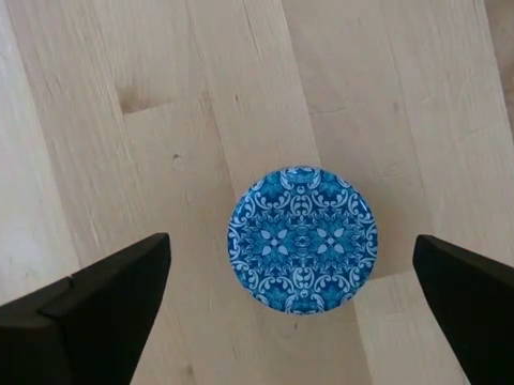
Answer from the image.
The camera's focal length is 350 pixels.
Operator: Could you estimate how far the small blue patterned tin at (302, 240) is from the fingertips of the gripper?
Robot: 31 mm
